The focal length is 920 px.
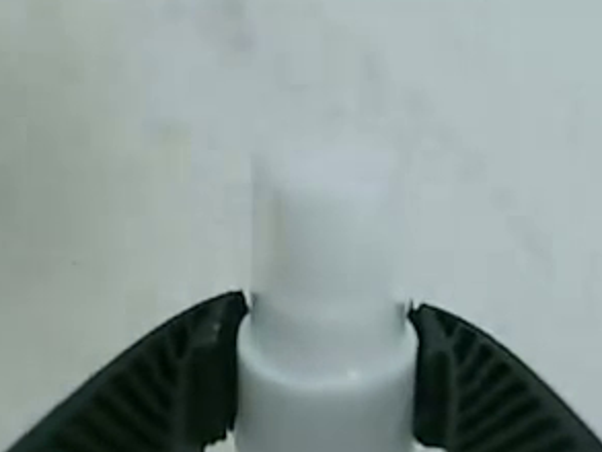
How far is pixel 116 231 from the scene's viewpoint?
0.231m

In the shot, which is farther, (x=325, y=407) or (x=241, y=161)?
(x=241, y=161)

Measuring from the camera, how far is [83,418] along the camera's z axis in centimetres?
10.5

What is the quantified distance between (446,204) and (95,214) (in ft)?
0.284

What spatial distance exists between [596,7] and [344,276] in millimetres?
134

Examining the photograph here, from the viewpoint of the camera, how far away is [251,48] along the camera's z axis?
0.222 meters

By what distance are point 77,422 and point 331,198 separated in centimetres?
3.9

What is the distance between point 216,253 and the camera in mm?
231

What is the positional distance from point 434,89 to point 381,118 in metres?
0.015

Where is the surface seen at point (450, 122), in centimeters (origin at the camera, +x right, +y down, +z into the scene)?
(3.7, -2.5, 22.4)

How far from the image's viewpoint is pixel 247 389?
0.122 metres

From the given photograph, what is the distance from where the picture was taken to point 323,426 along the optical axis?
12.0 centimetres

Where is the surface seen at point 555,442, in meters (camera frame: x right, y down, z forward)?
(0.028, 0.024, 0.101)

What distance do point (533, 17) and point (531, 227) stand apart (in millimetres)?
51

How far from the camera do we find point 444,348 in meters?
0.122

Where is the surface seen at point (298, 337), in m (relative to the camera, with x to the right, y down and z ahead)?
(0.000, 0.014, 0.119)

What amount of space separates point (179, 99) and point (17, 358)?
3.02 inches

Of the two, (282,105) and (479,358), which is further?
(282,105)

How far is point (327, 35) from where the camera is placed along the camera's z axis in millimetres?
221

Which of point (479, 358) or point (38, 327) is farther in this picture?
point (38, 327)

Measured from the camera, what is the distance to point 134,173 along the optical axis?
8.99 inches
